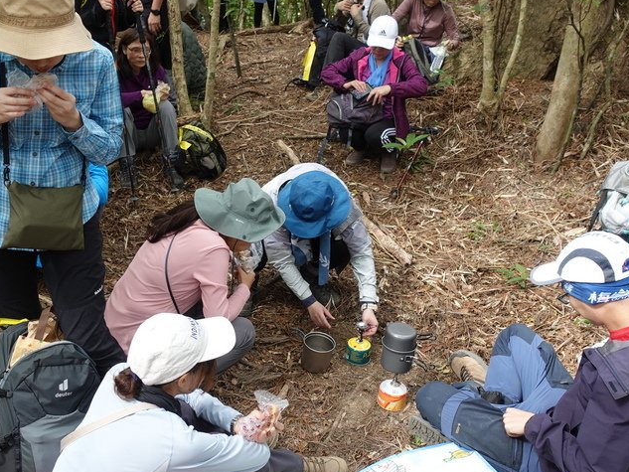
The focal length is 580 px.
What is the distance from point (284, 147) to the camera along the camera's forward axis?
219 inches

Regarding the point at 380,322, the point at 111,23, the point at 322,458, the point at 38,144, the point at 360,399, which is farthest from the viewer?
the point at 111,23

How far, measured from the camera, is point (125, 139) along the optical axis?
4.61m

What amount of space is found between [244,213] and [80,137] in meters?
0.95

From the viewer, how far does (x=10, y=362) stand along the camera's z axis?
2.40 metres

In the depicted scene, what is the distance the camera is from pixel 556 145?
5297 mm

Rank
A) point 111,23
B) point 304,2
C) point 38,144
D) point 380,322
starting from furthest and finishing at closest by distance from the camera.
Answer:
point 304,2
point 111,23
point 380,322
point 38,144

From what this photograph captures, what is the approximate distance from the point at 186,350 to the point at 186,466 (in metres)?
0.43

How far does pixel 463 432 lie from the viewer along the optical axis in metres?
2.86

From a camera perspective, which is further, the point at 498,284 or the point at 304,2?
the point at 304,2

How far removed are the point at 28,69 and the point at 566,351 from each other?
128 inches

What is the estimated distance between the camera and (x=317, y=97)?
6.63 m

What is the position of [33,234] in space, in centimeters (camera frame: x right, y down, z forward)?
(-118, -1, 231)

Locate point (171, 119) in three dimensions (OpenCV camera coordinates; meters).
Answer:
(-1.22, -0.99, 4.82)

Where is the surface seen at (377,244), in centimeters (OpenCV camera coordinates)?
(48, 7, 461)

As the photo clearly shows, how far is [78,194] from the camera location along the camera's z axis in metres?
2.43

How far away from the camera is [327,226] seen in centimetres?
351

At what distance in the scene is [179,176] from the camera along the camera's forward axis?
493cm

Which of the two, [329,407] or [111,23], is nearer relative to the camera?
[329,407]

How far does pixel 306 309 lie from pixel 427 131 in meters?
2.37

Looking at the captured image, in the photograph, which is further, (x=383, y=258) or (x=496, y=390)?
(x=383, y=258)

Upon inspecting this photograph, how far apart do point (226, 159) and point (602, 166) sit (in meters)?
3.23

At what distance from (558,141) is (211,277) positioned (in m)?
3.71
